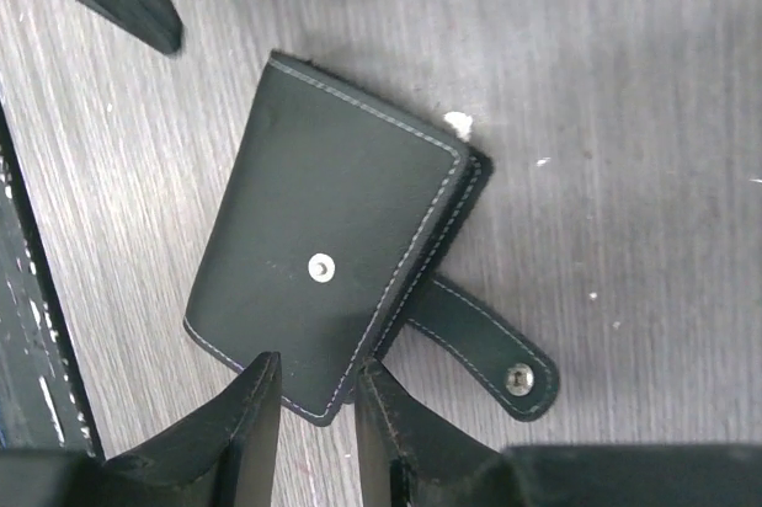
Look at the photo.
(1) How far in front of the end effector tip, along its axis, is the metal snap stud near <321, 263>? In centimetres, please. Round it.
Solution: 3
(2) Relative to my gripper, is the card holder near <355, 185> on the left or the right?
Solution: right
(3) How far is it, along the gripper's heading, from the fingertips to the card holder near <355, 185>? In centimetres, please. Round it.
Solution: 4
